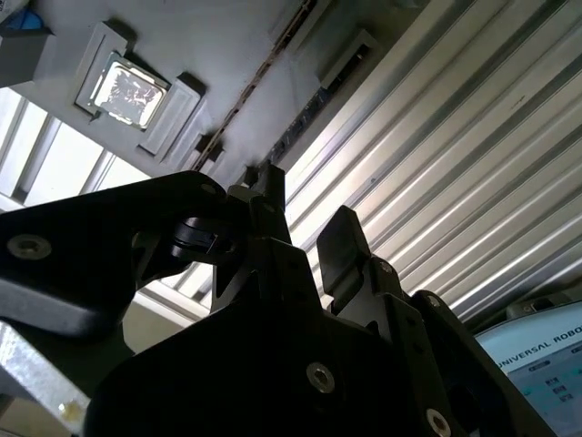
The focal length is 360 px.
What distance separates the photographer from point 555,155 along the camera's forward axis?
0.24 metres

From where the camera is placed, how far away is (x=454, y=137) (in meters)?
0.24

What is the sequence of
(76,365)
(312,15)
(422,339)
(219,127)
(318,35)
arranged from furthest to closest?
(219,127)
(318,35)
(312,15)
(422,339)
(76,365)

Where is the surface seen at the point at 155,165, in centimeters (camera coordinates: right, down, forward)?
(-9.1, -3.6, 24.4)

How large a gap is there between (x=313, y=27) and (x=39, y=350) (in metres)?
0.20

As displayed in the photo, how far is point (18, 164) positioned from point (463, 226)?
0.33 m

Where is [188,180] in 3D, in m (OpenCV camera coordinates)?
(-0.031, -0.011, 0.111)

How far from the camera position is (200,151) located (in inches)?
9.00

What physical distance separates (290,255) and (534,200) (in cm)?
24.6

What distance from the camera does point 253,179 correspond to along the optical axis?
0.24 m

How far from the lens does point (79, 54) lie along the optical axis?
0.688 ft

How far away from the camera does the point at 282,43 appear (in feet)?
0.65

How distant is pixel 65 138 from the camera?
243mm

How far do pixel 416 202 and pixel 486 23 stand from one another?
0.387 ft

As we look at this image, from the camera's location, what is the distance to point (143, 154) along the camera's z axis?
0.23 meters

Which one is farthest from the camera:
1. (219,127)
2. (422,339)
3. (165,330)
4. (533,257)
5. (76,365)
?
(165,330)

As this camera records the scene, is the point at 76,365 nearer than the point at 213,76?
Yes

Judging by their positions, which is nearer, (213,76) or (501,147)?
(213,76)

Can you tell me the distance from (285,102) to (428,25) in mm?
93

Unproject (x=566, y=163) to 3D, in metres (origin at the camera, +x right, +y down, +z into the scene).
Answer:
(0.190, -0.037, 0.245)

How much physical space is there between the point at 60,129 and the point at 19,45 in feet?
0.20

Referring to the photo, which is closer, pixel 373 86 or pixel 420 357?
pixel 420 357

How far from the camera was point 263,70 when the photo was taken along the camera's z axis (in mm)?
213
